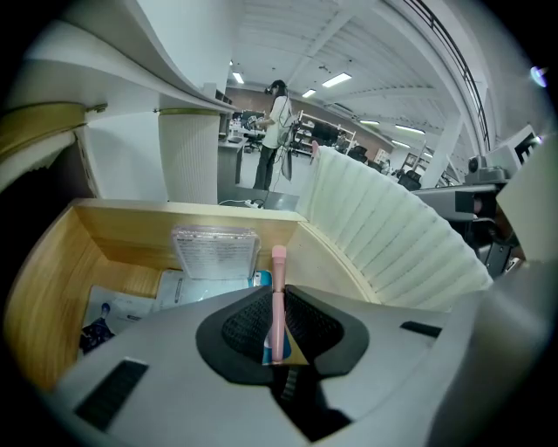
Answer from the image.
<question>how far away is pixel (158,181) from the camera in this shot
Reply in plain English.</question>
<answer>Pixel (158,181) sits 739 mm from the camera.</answer>
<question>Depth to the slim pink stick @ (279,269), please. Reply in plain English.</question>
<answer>From the viewpoint of this photo, the slim pink stick @ (279,269) is 128 mm away.</answer>
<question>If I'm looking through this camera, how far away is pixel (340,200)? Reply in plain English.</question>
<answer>The depth of pixel (340,200) is 108 mm.</answer>
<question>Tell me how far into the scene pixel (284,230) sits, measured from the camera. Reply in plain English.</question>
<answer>From the look of it, pixel (284,230) is 139 mm from the camera.</answer>
